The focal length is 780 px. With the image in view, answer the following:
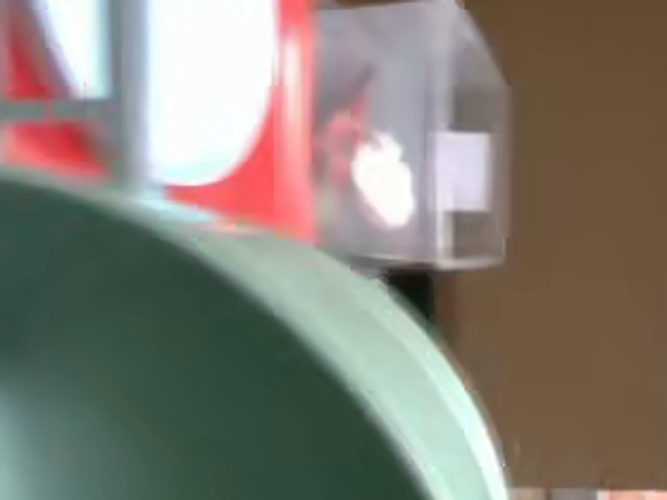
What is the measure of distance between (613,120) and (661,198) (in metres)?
0.124

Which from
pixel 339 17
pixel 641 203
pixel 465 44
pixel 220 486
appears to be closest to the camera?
pixel 220 486

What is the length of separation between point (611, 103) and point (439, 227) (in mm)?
614

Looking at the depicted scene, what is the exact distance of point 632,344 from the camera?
98.6 centimetres

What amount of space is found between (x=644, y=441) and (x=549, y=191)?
1.206 feet

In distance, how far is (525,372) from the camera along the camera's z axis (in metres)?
1.046

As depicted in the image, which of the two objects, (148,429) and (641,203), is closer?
(148,429)

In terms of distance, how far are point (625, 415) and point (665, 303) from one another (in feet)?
0.536

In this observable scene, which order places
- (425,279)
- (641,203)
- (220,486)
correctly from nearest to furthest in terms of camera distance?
(220,486)
(425,279)
(641,203)

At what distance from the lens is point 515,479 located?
3.445ft

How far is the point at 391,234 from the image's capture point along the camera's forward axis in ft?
1.689

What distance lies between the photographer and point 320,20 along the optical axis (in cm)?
52.5

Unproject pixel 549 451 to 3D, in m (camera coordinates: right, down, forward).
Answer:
(0.297, 0.280, 1.031)

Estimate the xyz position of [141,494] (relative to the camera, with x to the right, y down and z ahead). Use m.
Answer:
(-0.034, 0.044, 0.148)

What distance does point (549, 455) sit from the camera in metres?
1.031

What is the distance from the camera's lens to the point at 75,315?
138 millimetres

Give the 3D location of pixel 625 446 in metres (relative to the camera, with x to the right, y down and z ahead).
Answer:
(0.395, 0.269, 0.992)

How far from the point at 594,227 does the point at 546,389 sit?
0.234 metres

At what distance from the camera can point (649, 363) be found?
3.209 feet

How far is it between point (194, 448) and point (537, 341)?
95.0 cm

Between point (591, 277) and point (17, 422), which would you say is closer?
point (17, 422)

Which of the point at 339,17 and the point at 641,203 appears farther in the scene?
the point at 641,203

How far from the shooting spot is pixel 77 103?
193 millimetres
